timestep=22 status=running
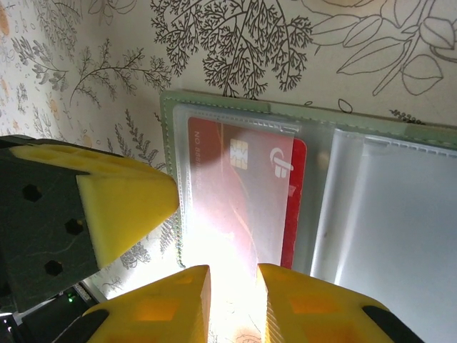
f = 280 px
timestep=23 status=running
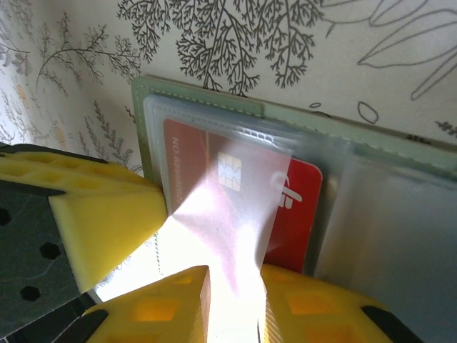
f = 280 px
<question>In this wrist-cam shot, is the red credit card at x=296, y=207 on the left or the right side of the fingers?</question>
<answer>right</answer>
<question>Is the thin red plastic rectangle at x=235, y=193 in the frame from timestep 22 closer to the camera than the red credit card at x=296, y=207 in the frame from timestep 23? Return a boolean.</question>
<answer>false</answer>
